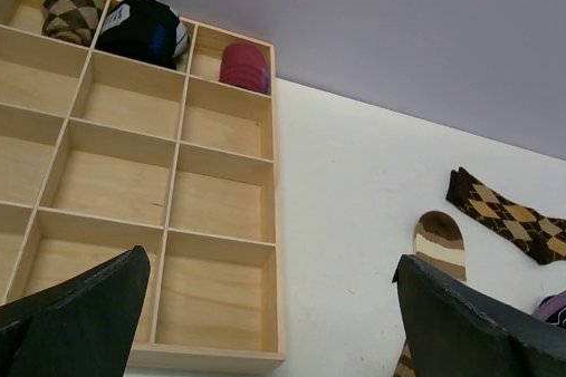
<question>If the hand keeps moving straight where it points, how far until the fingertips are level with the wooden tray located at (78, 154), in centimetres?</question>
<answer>The axial distance from the jaws to the wooden tray located at (78, 154) is 25.6 centimetres.</answer>
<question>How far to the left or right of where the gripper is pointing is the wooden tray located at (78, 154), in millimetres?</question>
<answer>The side-to-side move that centers the gripper on the wooden tray located at (78, 154) is 221 millimetres left.</answer>
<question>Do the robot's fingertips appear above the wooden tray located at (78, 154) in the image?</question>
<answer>No.</answer>
